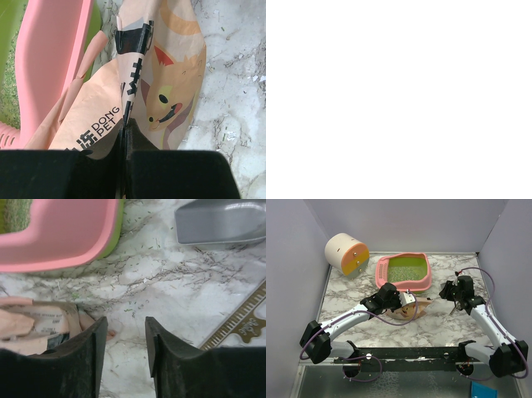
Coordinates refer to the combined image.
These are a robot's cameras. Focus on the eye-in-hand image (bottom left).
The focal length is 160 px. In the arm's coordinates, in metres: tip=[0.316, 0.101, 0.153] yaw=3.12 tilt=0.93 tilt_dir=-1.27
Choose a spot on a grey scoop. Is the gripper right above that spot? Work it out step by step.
Grey scoop: pixel (219, 221)
Spot straight below the gripper: (160, 308)
Offset right in the image ≈ 0.091 m
Offset up in the image ≈ 0.131 m
Image right, in the arm's axes = (cos(yaw), sin(yaw)) = (cos(3.12), sin(3.12)) = (-1.000, 0.022)
Image up, in the arm's axes = (-sin(yaw), cos(yaw)) = (-0.022, -1.000)
Move = offset right × image right + offset up × image up = 0.091 × (-1.000, 0.022) + 0.131 × (-0.022, -1.000) = (-0.094, -0.129) m
New position = tip + move = (0.316, 0.101) + (-0.094, -0.129) = (0.222, -0.028) m
Length of the move = √((-0.094)² + (-0.129)²) = 0.160 m
Lined up (within 0.02 m)? 0.160 ≥ 0.02, so no
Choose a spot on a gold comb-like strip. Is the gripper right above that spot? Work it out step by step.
Gold comb-like strip: pixel (241, 321)
Spot straight below the gripper: (160, 308)
Offset right in the image ≈ 0.118 m
Offset up in the image ≈ -0.016 m
Image right, in the arm's axes = (cos(yaw), sin(yaw)) = (cos(3.12), sin(3.12)) = (-1.000, 0.022)
Image up, in the arm's axes = (-sin(yaw), cos(yaw)) = (-0.022, -1.000)
Move = offset right × image right + offset up × image up = 0.118 × (-1.000, 0.022) + (-0.016) × (-0.022, -1.000) = (-0.118, 0.019) m
New position = tip + move = (0.316, 0.101) + (-0.118, 0.019) = (0.198, 0.120) m
Length of the move = √((-0.118)² + 0.019²) = 0.120 m
Lined up (within 0.02 m)? 0.120 ≥ 0.02, so no
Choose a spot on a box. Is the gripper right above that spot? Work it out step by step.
Box: pixel (62, 236)
Spot straight below the gripper: (160, 308)
Offset right in the image ≈ -0.087 m
Offset up in the image ≈ 0.091 m
Image right, in the arm's axes = (cos(yaw), sin(yaw)) = (cos(3.12), sin(3.12)) = (-1.000, 0.022)
Image up, in the arm's axes = (-sin(yaw), cos(yaw)) = (-0.022, -1.000)
Move = offset right × image right + offset up × image up = -0.087 × (-1.000, 0.022) + 0.091 × (-0.022, -1.000) = (0.085, -0.093) m
New position = tip + move = (0.316, 0.101) + (0.085, -0.093) = (0.401, 0.008) m
Length of the move = √(0.085² + (-0.093)²) = 0.126 m
Lined up (within 0.02 m)? 0.126 ≥ 0.02, so no
